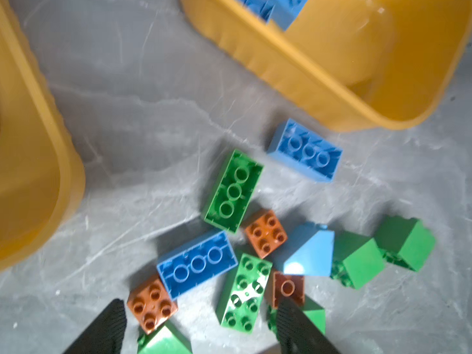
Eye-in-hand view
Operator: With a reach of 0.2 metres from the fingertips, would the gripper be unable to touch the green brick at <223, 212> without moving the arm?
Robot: no
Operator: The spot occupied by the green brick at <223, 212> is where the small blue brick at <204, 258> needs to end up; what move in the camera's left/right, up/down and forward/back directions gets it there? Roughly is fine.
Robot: right by 0.02 metres; up by 0.04 metres; forward by 0.01 metres
